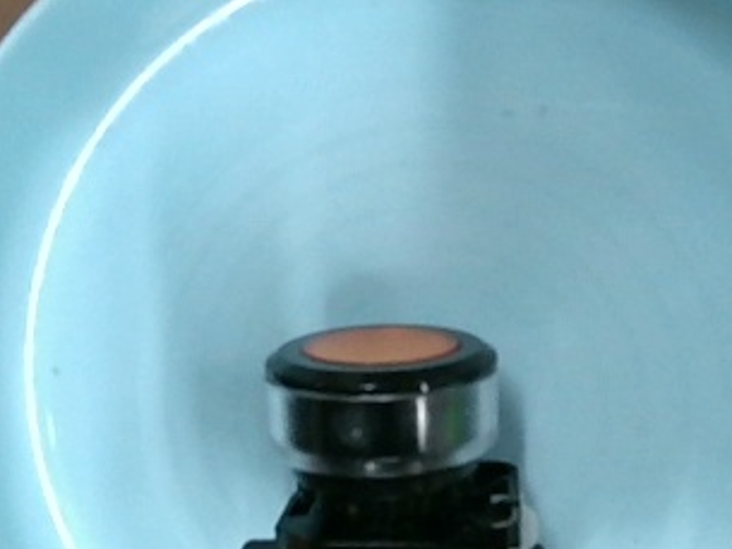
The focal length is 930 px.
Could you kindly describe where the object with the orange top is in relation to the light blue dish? The object with the orange top is in the light blue dish.
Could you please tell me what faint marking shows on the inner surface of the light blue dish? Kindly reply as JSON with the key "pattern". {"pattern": "faint concentric rings"}
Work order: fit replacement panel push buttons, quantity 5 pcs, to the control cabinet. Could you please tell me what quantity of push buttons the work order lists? 5 pcs
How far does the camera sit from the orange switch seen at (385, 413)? 13.1 cm or so.
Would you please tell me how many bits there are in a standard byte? Eight bits
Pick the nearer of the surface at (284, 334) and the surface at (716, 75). I'd say the surface at (716, 75).
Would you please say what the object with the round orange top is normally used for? It is normally pressed to operate or control electrical equipment.
